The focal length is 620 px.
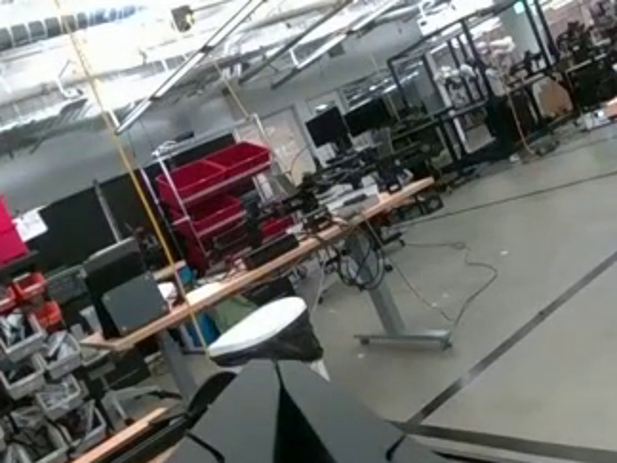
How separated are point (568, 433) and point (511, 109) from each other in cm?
387.4

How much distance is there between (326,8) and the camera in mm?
5183

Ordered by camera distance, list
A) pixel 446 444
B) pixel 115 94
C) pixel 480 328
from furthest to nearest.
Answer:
1. pixel 115 94
2. pixel 480 328
3. pixel 446 444

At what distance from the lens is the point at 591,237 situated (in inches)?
149.83

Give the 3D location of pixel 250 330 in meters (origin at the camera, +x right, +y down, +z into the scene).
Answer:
(-0.231, 0.387, 2.380)

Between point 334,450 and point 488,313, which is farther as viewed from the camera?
point 488,313

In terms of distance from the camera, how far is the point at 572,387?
2.31 metres

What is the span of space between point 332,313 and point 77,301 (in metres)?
2.28

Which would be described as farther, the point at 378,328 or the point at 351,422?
the point at 378,328

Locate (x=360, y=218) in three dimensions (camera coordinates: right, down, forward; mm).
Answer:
(225, -56, 2898)

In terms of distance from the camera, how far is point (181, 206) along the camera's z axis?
5.01 meters

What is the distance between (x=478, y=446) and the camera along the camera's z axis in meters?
2.15

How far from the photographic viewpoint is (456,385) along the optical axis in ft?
8.70

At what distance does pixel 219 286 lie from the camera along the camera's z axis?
8.482 feet

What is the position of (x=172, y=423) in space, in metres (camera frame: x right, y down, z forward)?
(-0.183, 0.258, 0.795)

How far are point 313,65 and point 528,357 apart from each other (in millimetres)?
3408

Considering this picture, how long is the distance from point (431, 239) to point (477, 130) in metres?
1.05

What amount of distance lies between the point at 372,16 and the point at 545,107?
63.75 inches

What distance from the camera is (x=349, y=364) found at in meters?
3.35

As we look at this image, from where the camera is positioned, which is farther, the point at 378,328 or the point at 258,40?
the point at 258,40

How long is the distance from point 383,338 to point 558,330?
92.6cm

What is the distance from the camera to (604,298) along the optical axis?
9.612 ft

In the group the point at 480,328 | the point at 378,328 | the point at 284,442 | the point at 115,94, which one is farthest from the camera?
the point at 115,94
